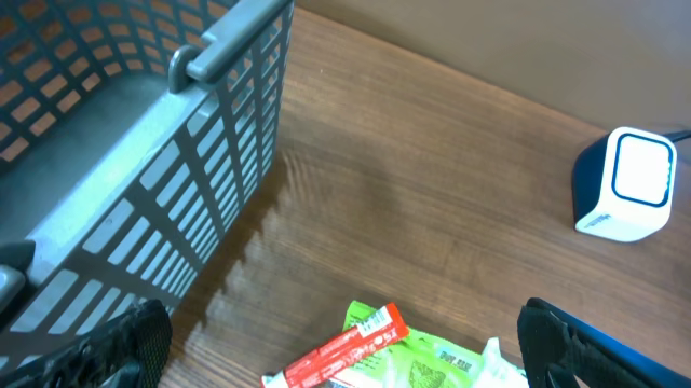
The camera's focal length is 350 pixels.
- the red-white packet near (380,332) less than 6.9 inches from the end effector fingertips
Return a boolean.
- False
